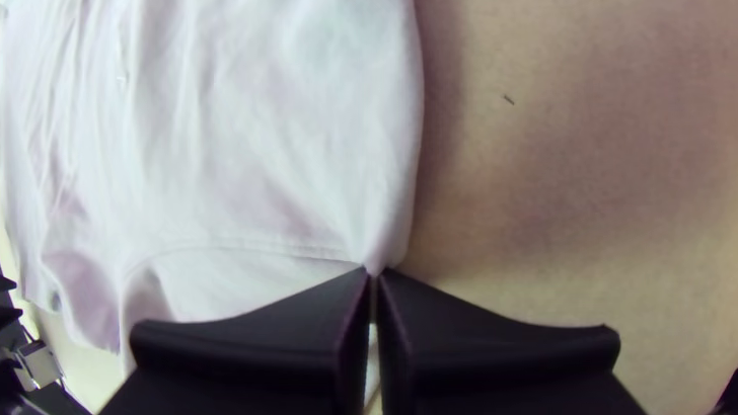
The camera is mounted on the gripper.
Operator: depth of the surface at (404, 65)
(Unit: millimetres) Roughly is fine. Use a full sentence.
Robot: The surface at (404, 65) lies at roughly 94 millimeters from the camera.
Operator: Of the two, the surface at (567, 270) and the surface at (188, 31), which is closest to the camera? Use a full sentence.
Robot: Of the two, the surface at (567, 270) and the surface at (188, 31), the one nearest the camera is the surface at (567, 270).
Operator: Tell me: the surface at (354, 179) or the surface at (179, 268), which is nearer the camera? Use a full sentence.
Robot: Looking at the surface at (354, 179) and the surface at (179, 268), the camera sits closer to the surface at (354, 179).
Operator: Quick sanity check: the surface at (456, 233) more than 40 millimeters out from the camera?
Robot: yes
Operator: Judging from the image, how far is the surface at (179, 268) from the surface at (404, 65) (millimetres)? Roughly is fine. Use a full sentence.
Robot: The segment joining the surface at (179, 268) and the surface at (404, 65) has a length of 135 millimeters.
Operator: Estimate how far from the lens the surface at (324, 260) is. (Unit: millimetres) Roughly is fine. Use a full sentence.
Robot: The range from the camera to the surface at (324, 260) is 117 millimeters.
